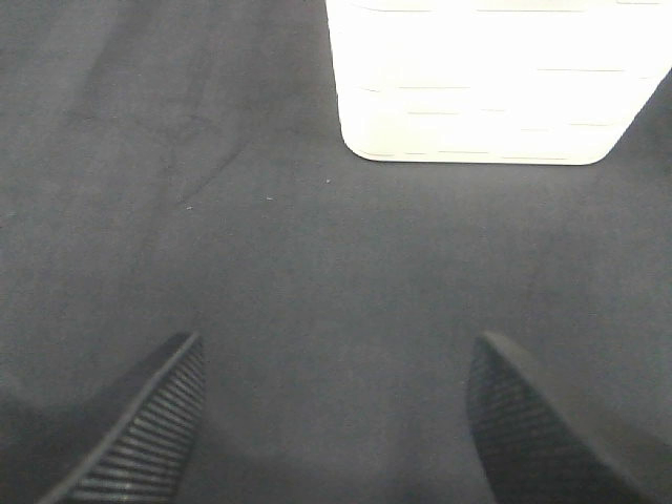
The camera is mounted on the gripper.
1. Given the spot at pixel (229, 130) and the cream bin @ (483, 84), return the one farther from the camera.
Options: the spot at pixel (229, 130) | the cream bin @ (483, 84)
the spot at pixel (229, 130)
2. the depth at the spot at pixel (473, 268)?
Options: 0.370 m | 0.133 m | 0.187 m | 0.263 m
0.370 m
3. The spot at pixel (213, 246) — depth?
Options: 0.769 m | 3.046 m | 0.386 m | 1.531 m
0.386 m
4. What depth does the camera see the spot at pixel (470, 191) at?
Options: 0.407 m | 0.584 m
0.407 m
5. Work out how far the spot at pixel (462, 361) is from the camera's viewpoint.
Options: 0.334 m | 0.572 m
0.334 m
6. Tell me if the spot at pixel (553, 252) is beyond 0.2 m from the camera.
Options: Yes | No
Yes
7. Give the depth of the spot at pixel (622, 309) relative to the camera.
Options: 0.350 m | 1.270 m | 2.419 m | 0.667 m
0.350 m
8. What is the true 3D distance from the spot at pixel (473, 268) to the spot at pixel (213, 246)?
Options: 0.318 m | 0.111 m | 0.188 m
0.188 m
